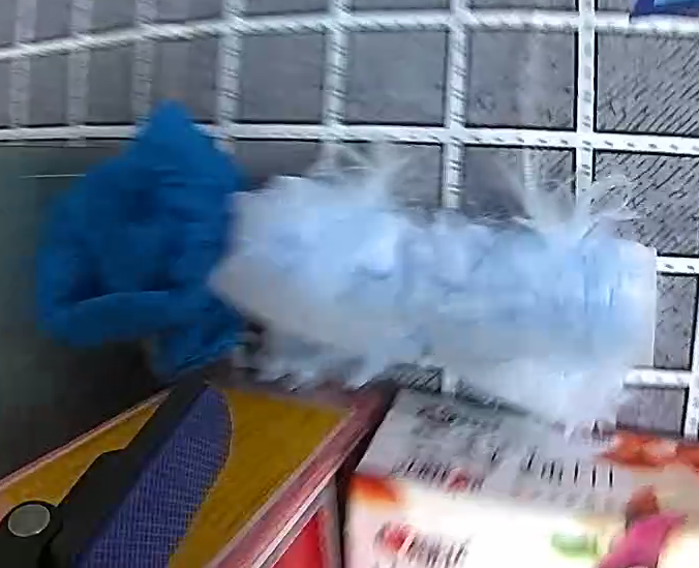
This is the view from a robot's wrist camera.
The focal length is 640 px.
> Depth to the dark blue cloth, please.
Maybe 22.6 centimeters.
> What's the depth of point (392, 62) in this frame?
The camera is 21.8 centimeters from point (392, 62).
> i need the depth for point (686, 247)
19.5 centimeters, roughly.
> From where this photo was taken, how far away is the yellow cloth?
I can't find the yellow cloth in this picture.
